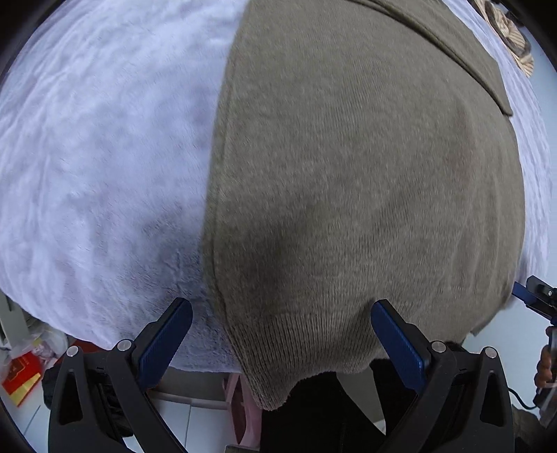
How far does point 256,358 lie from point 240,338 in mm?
18

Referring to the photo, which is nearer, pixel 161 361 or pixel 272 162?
pixel 161 361

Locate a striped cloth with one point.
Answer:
(512, 38)

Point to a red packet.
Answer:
(21, 376)

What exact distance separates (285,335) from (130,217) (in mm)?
118

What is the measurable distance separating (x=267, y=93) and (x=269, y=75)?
15mm

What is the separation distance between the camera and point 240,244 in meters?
0.12

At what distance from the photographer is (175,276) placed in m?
0.11

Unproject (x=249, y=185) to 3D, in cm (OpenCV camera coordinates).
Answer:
(-1.6, -2.8, 11.3)

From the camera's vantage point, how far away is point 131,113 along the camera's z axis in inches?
3.76

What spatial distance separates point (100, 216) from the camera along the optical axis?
0.10 metres

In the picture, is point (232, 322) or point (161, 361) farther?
point (232, 322)

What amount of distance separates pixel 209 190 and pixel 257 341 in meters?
0.09

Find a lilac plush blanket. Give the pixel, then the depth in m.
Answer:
[104, 157], 0.095 m

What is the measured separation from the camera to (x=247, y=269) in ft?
0.38

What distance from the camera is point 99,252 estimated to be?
0.337ft

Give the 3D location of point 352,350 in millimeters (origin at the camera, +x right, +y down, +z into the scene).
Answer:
(52, 80, 132)

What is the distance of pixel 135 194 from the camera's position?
0.10 meters

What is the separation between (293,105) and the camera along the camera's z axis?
0.370 feet

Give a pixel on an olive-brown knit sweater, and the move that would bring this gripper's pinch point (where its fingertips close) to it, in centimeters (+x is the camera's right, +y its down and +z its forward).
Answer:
(348,174), offset (4.2, -7.2, -1.0)

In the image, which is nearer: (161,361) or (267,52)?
(161,361)
